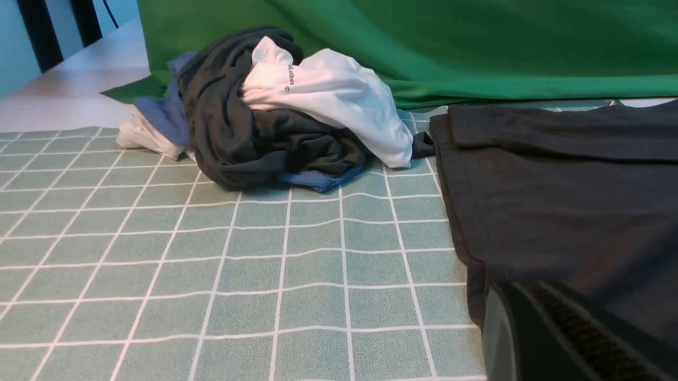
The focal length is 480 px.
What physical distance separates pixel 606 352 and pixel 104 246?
0.39 m

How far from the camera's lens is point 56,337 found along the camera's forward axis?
0.31 m

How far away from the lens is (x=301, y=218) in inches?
16.34

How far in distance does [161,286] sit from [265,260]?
0.08m

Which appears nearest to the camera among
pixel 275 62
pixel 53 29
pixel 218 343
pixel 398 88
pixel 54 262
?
pixel 218 343

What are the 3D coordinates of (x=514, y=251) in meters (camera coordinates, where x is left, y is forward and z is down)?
(-0.134, 0.369, 0.043)

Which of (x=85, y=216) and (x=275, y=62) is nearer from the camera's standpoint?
(x=85, y=216)

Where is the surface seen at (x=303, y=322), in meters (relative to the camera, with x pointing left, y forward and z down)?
(0.025, 0.315, 0.083)

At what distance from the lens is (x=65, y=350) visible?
29.9 cm

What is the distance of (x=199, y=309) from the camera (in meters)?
0.33

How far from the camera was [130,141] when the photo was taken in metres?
0.53

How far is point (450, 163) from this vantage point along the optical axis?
488 millimetres

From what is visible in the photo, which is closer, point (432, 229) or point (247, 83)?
point (432, 229)

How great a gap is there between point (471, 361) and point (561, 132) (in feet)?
1.12

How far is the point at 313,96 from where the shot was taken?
0.45 meters

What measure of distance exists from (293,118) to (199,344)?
22.0 centimetres

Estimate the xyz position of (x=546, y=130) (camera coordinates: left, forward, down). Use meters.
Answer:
(-0.231, 0.539, -0.074)

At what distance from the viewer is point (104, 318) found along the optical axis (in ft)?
1.06

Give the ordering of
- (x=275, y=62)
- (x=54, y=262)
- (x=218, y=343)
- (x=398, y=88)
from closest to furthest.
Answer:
(x=218, y=343) < (x=54, y=262) < (x=275, y=62) < (x=398, y=88)

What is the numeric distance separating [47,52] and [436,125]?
908 mm

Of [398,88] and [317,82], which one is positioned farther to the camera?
[398,88]

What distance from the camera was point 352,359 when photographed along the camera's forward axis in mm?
289

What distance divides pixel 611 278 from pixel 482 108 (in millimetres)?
309
